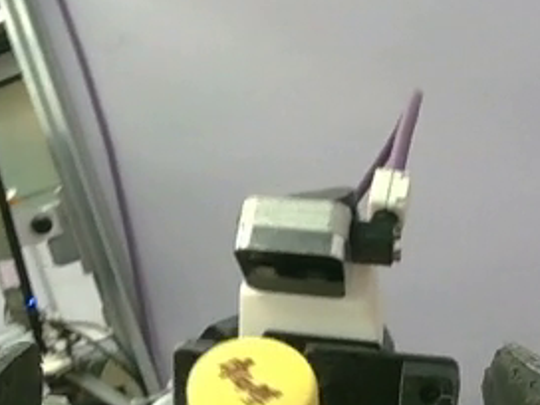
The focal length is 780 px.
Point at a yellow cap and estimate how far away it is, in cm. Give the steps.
Location: (251, 386)
Edge pixels: (187, 404), (318, 404)
Size in pixels = 318 - 187 = 131 px
Actual size ≈ 2.9 cm
Depth = focal length · actual size / size in pixels = 780 · 2.9 / 131 = 17.3 cm
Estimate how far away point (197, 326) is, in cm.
86.2
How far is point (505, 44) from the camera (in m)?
0.72
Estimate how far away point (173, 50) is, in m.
0.81
